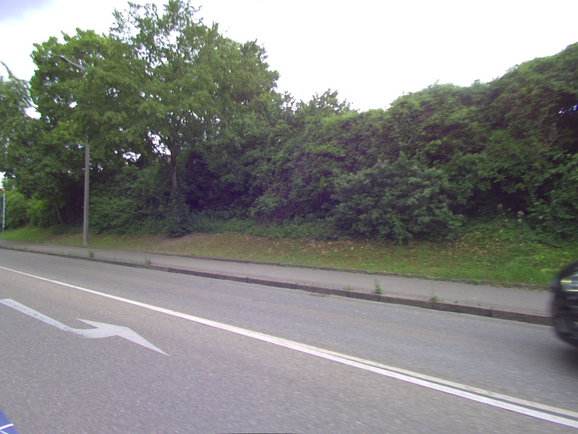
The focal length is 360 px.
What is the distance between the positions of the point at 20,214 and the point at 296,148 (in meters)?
34.4

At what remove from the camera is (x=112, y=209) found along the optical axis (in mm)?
23723

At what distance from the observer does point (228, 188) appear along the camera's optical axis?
60.5 ft

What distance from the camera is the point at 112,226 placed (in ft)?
76.3

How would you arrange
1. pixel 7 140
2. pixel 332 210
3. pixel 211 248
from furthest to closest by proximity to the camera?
1. pixel 7 140
2. pixel 211 248
3. pixel 332 210

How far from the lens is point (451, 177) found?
11.2 metres

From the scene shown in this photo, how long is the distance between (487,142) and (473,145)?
411mm

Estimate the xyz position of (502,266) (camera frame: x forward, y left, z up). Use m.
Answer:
(9.49, -5.34, -1.21)

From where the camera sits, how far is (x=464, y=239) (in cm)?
1114

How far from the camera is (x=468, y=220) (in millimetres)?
11348

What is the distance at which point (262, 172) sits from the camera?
16756 mm

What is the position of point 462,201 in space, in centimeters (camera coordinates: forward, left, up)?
(1134, -522, 45)

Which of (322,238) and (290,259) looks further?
(322,238)

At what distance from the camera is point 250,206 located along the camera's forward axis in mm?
17942

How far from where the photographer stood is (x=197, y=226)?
739 inches

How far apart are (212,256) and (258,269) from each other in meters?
3.70

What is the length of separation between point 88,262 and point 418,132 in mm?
13795

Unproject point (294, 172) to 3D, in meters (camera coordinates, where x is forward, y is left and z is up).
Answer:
(15.90, -0.23, 1.90)

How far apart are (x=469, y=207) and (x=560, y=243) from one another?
242cm

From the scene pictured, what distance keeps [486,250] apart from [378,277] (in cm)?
333

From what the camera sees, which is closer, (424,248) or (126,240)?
(424,248)

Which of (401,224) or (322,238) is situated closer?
(401,224)

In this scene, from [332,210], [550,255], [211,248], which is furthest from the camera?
[211,248]
